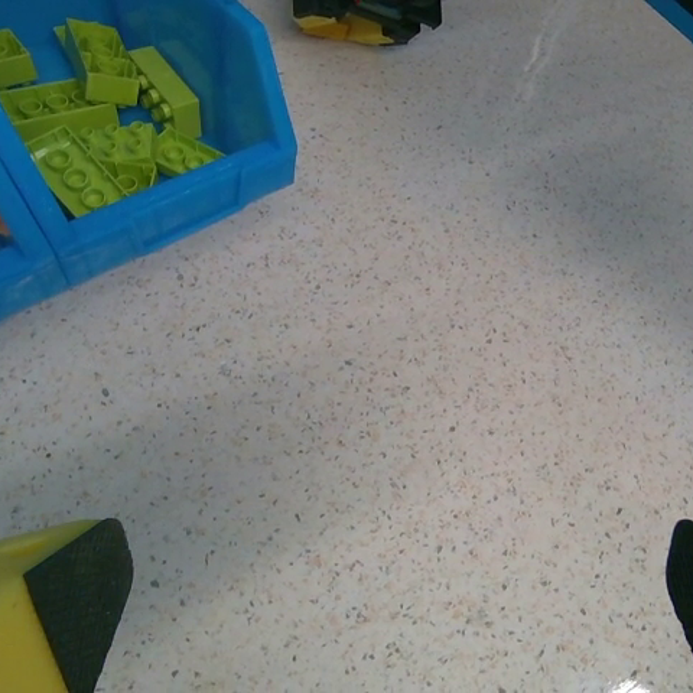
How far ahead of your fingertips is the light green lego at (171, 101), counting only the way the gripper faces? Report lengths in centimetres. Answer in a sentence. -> In the gripper's forward direction, the gap from the tips to the light green lego at (171, 101) measures 33.8 cm.
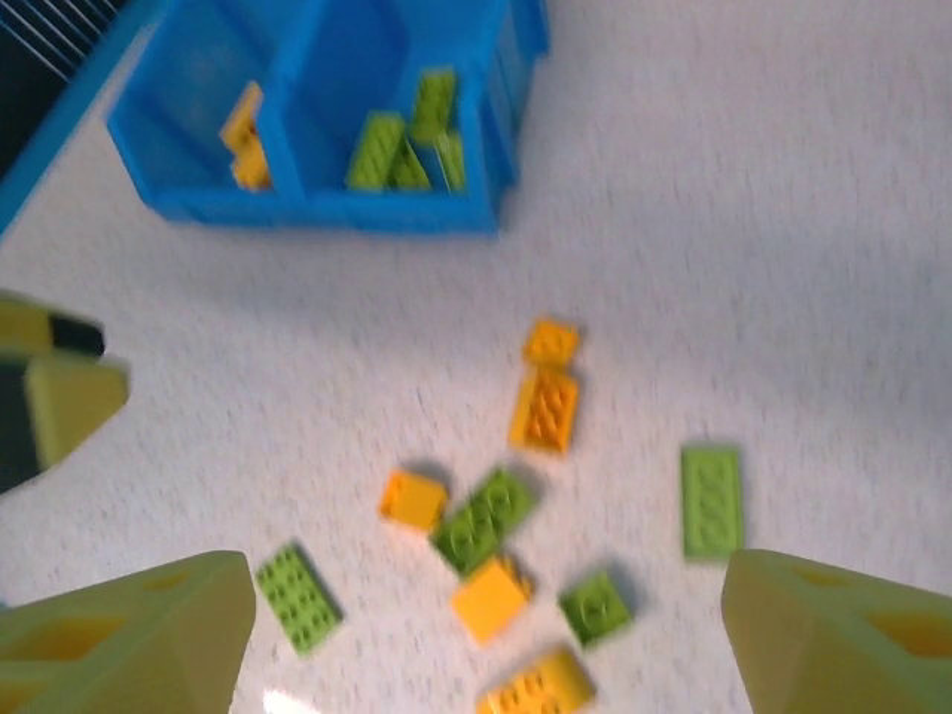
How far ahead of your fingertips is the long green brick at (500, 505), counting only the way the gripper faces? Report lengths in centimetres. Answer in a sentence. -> In the gripper's forward direction, the gap from the tips to the long green brick at (500, 505) measures 20.8 cm.
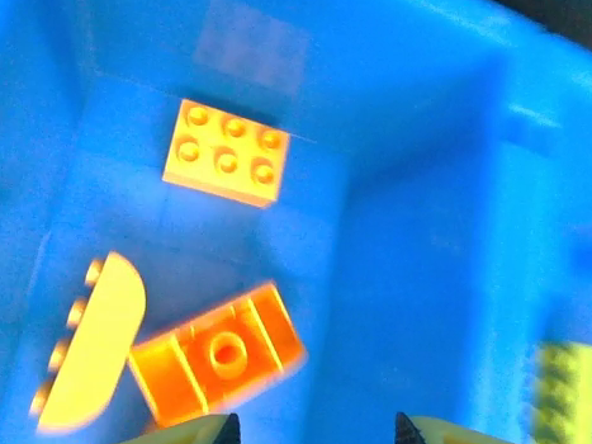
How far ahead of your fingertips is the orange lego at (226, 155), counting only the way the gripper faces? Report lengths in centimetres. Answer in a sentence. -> In the gripper's forward direction, the gap from the tips to the orange lego at (226, 155) measures 13.5 cm.
